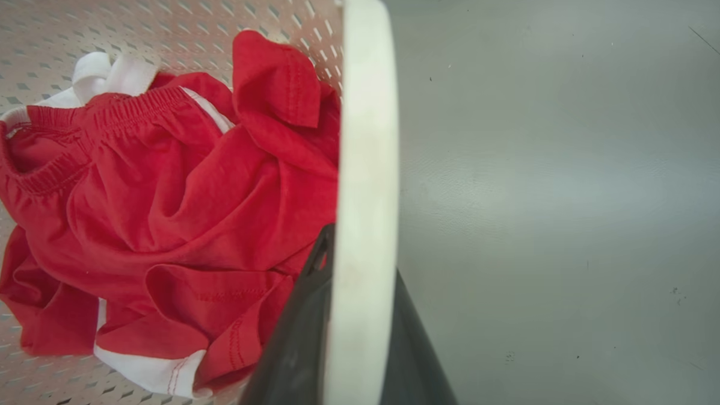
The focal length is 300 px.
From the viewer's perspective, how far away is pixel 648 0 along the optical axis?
0.938 feet

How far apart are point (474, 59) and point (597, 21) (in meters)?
0.132

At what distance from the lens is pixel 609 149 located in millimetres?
268

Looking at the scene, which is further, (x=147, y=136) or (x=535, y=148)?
(x=535, y=148)

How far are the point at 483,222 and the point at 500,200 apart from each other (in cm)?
2.5

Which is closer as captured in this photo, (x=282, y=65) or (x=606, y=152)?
(x=282, y=65)

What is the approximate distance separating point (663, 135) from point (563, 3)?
6.22 inches

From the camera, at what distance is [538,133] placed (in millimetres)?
274

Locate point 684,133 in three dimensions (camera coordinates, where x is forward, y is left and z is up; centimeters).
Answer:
(26.8, -30.4, 6.5)

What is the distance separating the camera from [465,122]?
278 millimetres

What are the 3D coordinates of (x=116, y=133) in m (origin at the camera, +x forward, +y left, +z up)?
(0.193, 0.158, 0.045)

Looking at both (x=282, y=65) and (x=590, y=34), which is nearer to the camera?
(x=282, y=65)

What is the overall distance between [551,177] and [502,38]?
14.1 centimetres

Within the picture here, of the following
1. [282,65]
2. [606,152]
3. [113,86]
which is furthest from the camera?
[606,152]

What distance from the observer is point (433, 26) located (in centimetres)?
28.7

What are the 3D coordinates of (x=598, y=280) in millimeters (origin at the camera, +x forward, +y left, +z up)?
(255, -213, -69)

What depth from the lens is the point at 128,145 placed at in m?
0.193

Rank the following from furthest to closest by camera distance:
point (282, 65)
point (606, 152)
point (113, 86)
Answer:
1. point (606, 152)
2. point (113, 86)
3. point (282, 65)

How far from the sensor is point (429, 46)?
0.284 meters

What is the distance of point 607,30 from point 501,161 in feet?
0.571

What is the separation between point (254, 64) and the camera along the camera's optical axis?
0.166 metres

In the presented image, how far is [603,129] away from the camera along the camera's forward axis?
0.891ft

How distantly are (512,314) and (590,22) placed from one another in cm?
29.1
